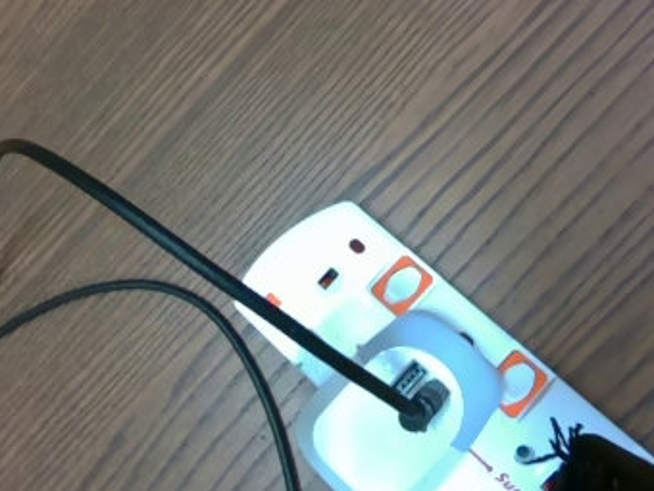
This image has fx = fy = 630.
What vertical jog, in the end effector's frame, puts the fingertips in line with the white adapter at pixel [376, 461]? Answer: 8.2 centimeters down.
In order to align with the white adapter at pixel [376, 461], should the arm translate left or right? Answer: Right.
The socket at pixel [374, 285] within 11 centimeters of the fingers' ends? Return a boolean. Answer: False
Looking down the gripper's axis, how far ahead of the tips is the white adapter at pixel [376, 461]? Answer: 8.5 centimeters.
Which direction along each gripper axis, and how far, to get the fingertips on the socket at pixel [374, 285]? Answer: 4.3 centimeters right, 4.8 centimeters down, 14.4 centimeters forward.
